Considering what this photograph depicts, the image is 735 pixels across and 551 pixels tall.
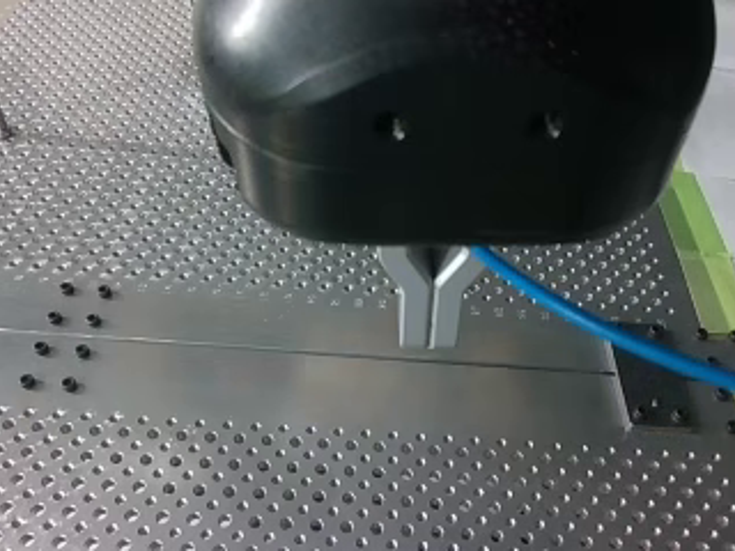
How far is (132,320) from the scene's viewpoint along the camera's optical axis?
559mm

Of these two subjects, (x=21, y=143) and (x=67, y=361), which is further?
(x=21, y=143)

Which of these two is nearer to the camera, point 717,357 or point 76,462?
point 76,462

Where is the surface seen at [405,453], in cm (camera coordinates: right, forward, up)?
(2.7, 49.8, -12.8)

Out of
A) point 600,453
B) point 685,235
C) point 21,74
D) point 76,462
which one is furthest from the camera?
point 21,74

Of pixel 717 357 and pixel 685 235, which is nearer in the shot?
pixel 717 357

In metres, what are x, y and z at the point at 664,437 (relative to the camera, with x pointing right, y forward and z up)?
(0.223, 0.519, -0.122)

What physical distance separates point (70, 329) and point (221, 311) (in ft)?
0.380

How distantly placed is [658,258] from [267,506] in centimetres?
42.1

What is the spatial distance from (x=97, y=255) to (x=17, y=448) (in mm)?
184

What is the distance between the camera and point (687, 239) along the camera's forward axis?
0.667 meters

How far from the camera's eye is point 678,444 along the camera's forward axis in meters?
0.515

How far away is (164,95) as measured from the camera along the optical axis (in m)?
0.765

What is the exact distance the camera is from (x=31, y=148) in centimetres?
69.1

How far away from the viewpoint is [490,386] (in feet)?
1.770

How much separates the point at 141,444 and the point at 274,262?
0.638 ft

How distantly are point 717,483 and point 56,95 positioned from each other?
71.9 cm

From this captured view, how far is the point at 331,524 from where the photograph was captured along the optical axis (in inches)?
18.01

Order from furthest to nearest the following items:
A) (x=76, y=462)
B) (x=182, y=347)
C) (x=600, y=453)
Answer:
1. (x=182, y=347)
2. (x=600, y=453)
3. (x=76, y=462)

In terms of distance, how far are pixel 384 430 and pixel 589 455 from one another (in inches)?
5.91

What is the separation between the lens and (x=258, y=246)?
0.623m

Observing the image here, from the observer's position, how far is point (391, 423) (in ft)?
1.679

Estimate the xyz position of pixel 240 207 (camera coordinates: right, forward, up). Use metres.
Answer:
(-0.119, 0.656, 0.063)
